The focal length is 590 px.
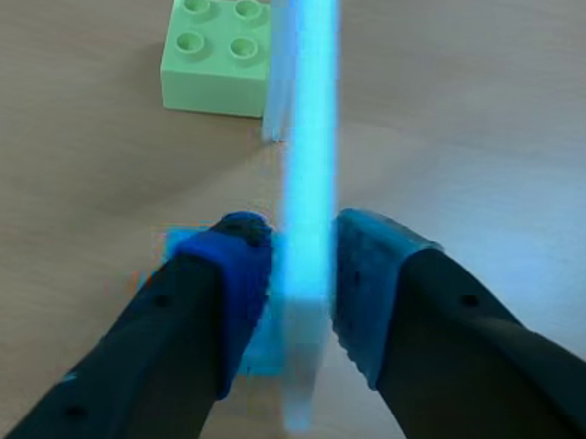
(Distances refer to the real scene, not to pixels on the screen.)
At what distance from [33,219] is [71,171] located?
0.018 metres

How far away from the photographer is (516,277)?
173 millimetres

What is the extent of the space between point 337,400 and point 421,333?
0.049m

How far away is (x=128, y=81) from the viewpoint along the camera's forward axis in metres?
0.182

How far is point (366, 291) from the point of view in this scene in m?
0.127

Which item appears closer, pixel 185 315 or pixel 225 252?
pixel 185 315

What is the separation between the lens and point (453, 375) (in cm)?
10.1

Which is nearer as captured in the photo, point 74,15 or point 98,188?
point 98,188

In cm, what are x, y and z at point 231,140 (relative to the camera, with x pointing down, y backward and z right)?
(-2.4, -17.9, -1.9)

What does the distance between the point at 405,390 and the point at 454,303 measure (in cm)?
2.3

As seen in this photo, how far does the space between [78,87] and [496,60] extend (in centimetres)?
14.2

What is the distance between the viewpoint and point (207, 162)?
0.570 ft

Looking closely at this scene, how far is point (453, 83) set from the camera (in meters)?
0.202

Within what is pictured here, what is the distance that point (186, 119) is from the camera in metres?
0.180

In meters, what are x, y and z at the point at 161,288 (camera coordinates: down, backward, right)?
(0.013, -0.108, -0.024)

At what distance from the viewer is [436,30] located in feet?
0.694

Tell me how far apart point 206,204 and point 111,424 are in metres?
0.098

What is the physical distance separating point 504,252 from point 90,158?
124 mm

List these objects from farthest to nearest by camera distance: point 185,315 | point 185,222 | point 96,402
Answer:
1. point 185,222
2. point 185,315
3. point 96,402

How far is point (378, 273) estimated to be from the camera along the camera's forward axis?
12.3 centimetres

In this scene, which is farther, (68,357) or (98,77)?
(98,77)

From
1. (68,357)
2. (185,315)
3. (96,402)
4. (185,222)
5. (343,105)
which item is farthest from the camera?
(343,105)

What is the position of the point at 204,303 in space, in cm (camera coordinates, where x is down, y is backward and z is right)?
(1.5, -10.8, -1.6)
